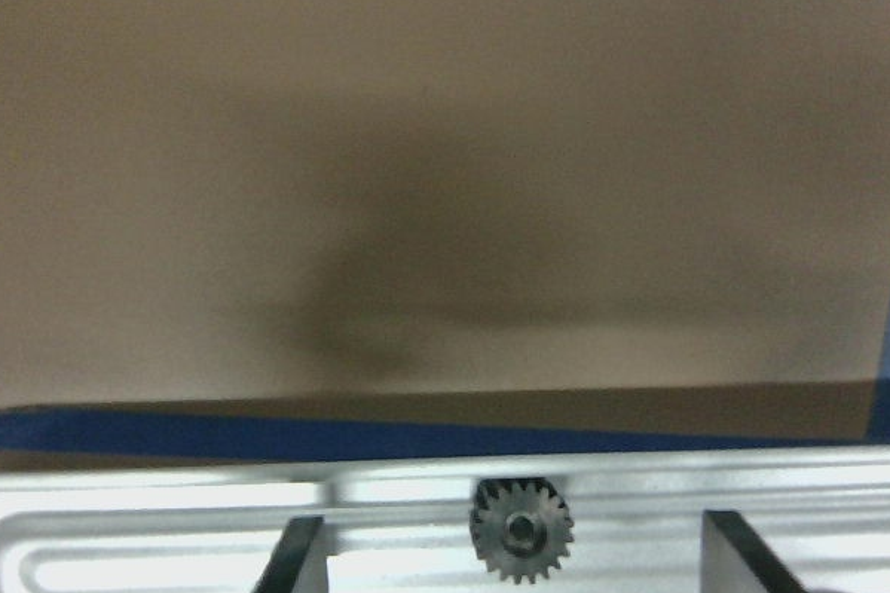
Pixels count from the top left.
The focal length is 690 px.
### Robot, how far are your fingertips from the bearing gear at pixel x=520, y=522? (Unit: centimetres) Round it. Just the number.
2

